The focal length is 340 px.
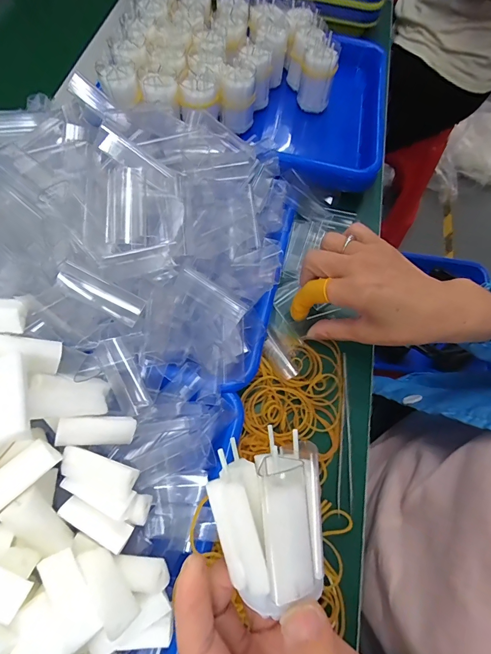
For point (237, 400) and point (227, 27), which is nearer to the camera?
point (237, 400)

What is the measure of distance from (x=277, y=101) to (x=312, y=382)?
37.5 centimetres

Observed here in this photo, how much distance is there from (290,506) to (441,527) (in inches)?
6.64

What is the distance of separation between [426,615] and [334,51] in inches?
20.61

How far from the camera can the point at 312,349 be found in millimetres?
321

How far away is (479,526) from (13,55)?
193.7 cm

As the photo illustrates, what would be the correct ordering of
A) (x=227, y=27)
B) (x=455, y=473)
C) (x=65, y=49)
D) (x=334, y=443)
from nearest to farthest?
1. (x=455, y=473)
2. (x=334, y=443)
3. (x=227, y=27)
4. (x=65, y=49)

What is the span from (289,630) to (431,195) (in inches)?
66.46

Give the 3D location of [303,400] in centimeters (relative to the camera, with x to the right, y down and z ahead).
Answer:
(5.2, 6.5, 29.9)

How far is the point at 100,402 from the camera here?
0.717ft

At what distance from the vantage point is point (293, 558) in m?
0.139

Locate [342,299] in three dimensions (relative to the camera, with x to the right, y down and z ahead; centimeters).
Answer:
(7.6, -2.1, 26.5)

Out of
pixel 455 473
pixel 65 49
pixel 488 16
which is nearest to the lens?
pixel 455 473

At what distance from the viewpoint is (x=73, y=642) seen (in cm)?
17.0

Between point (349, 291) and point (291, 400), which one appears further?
point (291, 400)

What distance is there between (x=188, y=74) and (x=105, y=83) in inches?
3.36

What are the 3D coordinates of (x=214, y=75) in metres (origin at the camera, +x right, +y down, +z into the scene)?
(-0.033, -0.267, 0.358)

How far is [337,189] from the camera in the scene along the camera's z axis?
0.384 meters

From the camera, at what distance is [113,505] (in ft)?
0.667

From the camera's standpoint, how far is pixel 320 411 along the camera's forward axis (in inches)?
11.91

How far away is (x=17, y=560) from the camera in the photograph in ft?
0.593

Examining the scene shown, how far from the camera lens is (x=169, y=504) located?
0.244 meters
